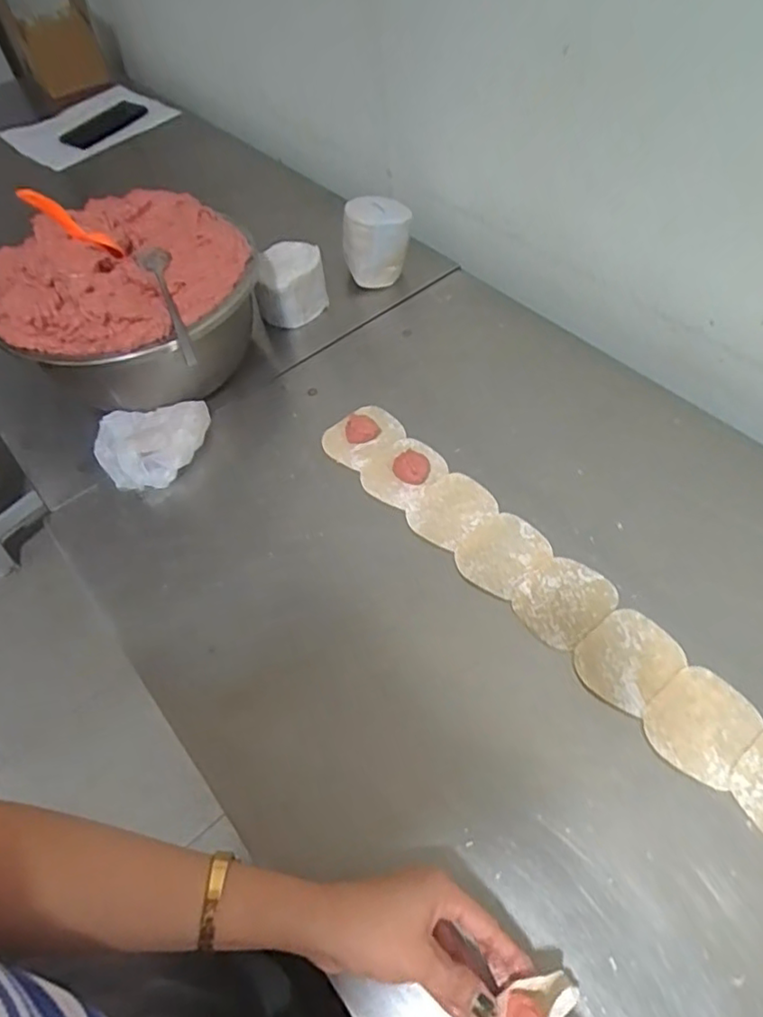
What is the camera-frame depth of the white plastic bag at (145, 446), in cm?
65.4
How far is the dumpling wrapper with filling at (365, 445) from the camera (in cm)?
66.4
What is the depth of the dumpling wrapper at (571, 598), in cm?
53.9
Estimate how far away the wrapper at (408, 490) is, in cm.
62.9
